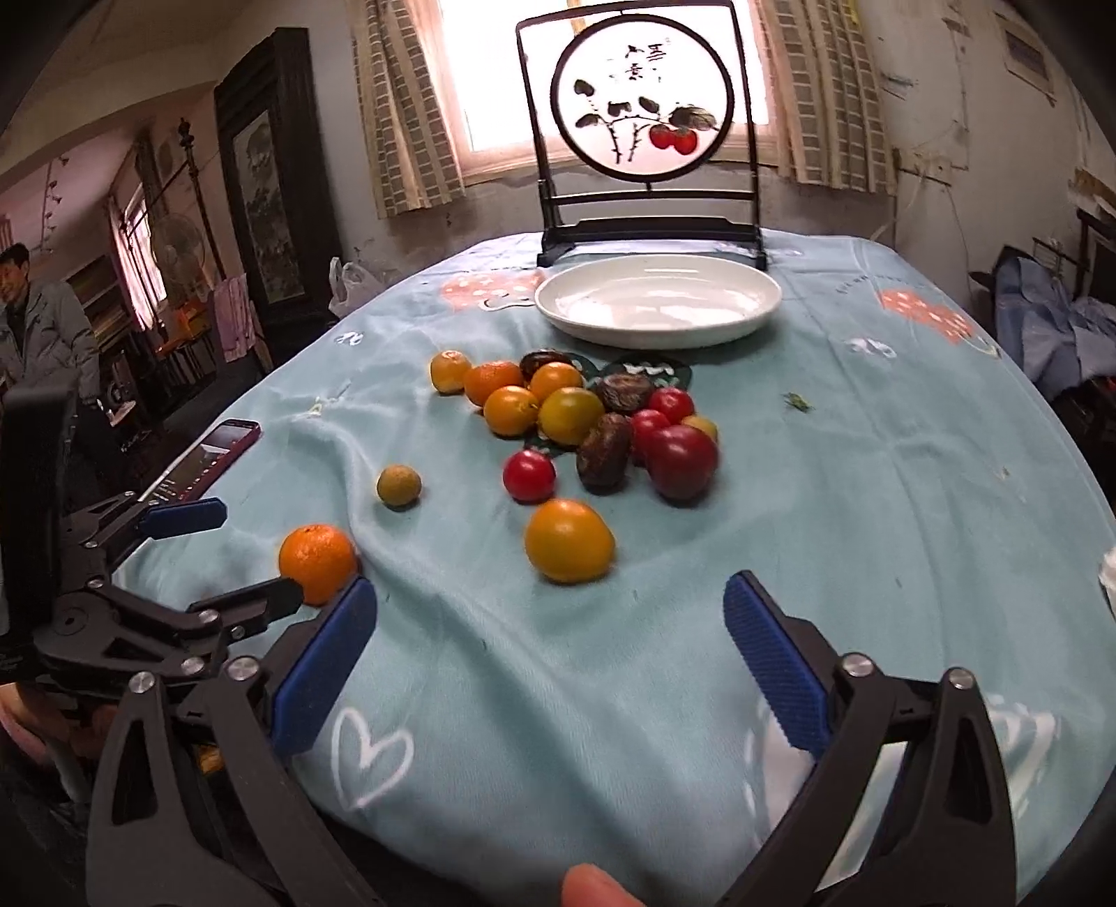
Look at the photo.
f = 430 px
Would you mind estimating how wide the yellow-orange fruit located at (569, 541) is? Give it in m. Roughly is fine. 0.04m
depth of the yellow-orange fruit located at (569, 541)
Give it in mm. 185mm
